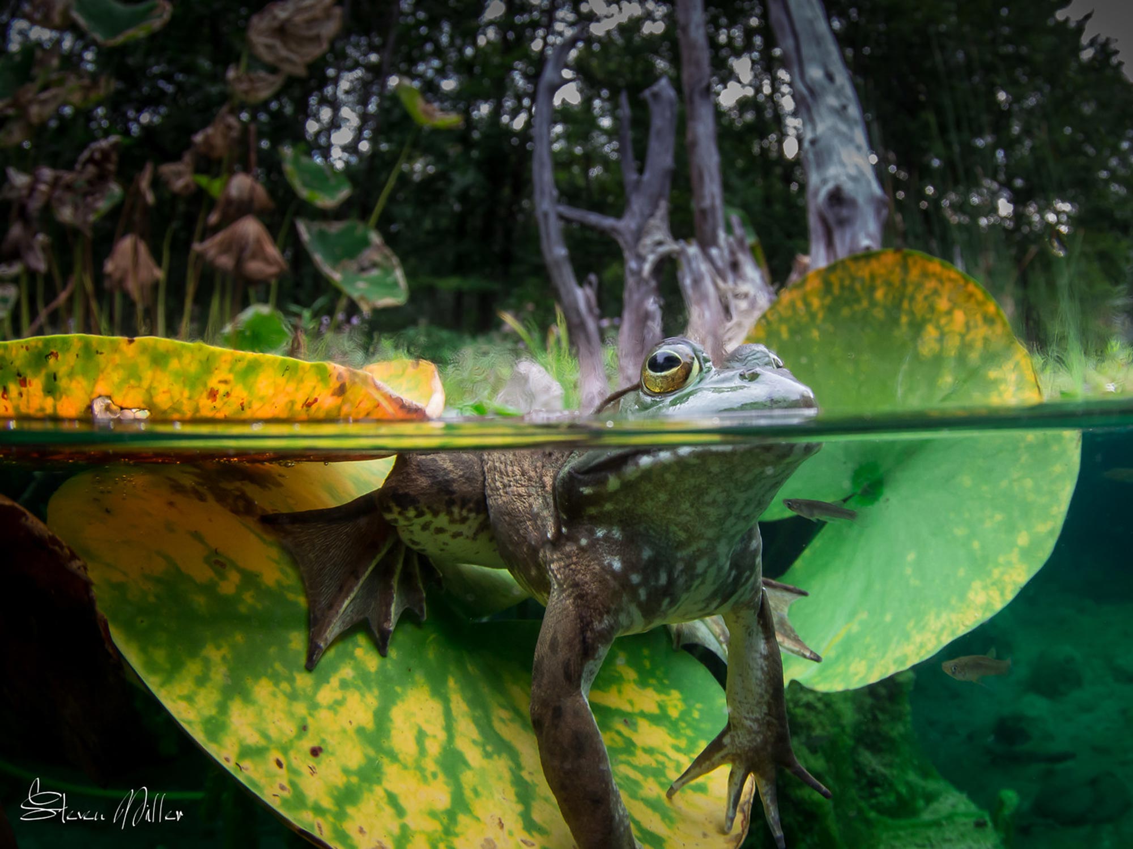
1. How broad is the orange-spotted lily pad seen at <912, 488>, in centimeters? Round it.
Roughly 21 centimeters.
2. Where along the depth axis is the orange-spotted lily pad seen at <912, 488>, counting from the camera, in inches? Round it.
Roughly 18 inches.
